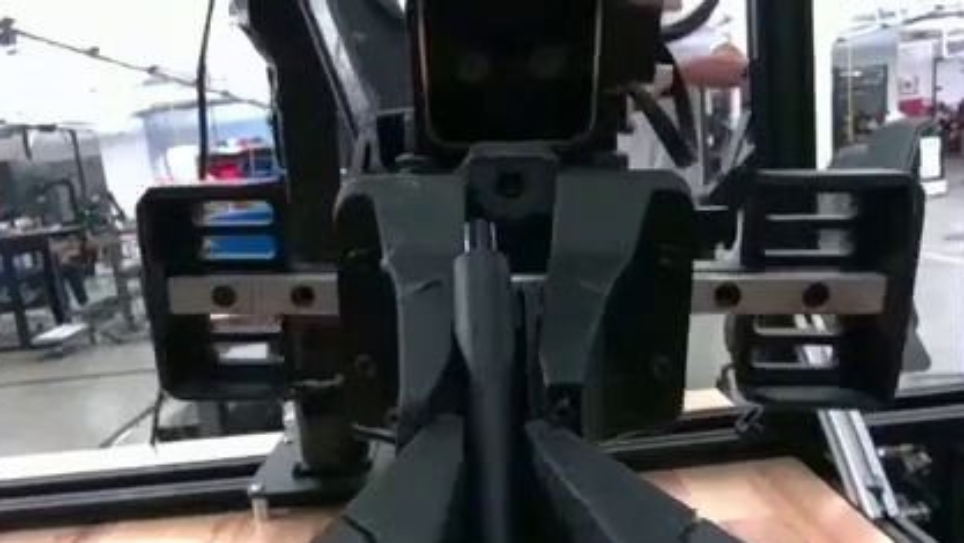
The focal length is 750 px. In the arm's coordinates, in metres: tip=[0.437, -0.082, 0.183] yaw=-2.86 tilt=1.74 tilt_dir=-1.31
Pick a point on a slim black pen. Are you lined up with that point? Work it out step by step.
Slim black pen: at (495, 488)
Spot straight below the gripper: (506, 460)
Offset right in the picture ≈ -0.002 m
Offset up in the picture ≈ -0.012 m
Picture right, in the arm's axes = (cos(yaw), sin(yaw)) = (cos(-2.86), sin(-2.86)) = (-0.961, -0.278)
Picture up, in the arm's axes = (-sin(yaw), cos(yaw)) = (0.278, -0.961)
Move = offset right × picture right + offset up × picture up = -0.002 × (-0.961, -0.278) + (-0.012) × (0.278, -0.961) = (-0.001, 0.012) m
Goal = tip + move = (0.437, -0.082) + (-0.001, 0.012) = (0.436, -0.070) m
Distance to move = √((-0.001)² + 0.012²) = 0.012 m
Lined up (within 0.02 m)? 0.012 < 0.02, so yes
